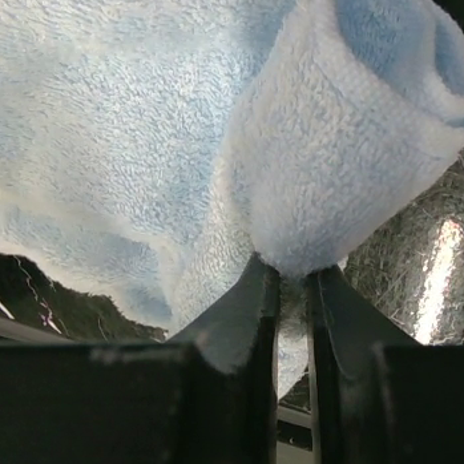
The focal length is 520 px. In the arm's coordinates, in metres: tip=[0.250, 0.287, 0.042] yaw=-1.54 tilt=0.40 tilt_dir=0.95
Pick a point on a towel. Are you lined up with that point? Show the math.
Towel: at (128, 97)
Where the gripper would land: (327, 187)
Gap right in the picture ≈ -0.054 m
Gap up in the picture ≈ 0.037 m
Picture right, in the arm's axes = (cos(yaw), sin(yaw)) = (cos(-1.54), sin(-1.54)) = (0.031, -1.000)
Picture up, in the arm's axes = (-sin(yaw), cos(yaw)) = (1.000, 0.031)
Move = gap right × picture right + gap up × picture up = -0.054 × (0.031, -1.000) + 0.037 × (1.000, 0.031) = (0.035, 0.055) m
New position = tip + move = (0.250, 0.287) + (0.035, 0.055) = (0.285, 0.342) m
Distance to move = √(0.035² + 0.055²) = 0.065 m
Lined up (within 0.02 m)? 0.065 ≥ 0.02, so no
